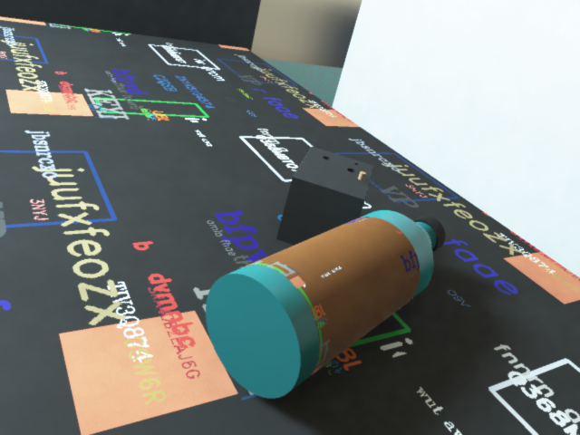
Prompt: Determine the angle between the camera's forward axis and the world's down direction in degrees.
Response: Approx. 62 degrees.

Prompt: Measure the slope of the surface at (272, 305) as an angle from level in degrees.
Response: Approx. 90 degrees.

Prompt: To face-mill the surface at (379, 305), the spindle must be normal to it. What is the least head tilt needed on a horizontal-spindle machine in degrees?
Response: Approx. 17 degrees.

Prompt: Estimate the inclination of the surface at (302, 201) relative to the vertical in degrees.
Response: Approx. 0 degrees.

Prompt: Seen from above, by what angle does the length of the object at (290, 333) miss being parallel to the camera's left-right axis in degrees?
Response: Approx. 49 degrees.

